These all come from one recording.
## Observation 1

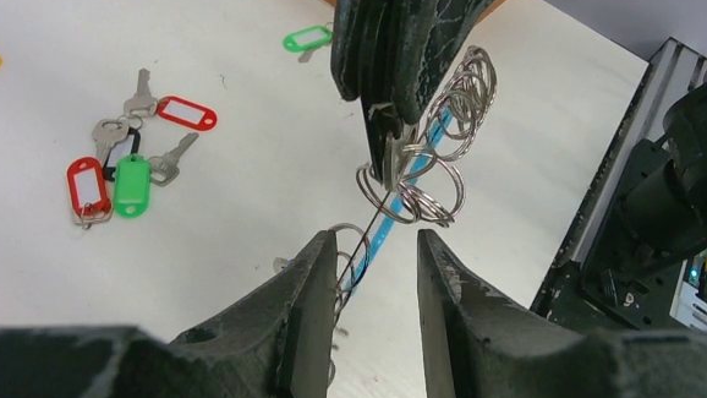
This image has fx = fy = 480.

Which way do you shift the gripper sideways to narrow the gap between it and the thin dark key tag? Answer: left
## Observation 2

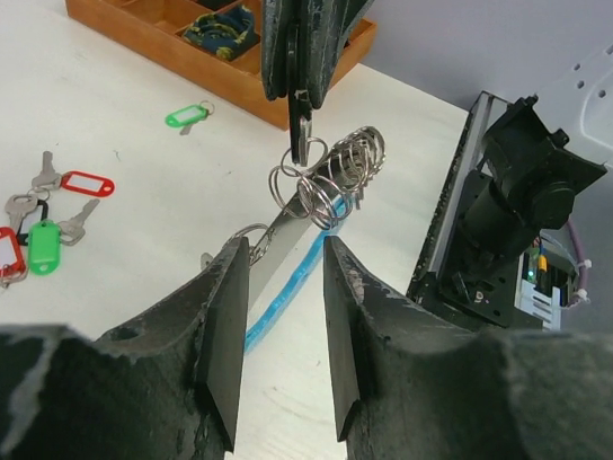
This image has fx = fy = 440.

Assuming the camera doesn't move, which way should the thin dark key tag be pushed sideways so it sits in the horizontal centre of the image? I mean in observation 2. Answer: right
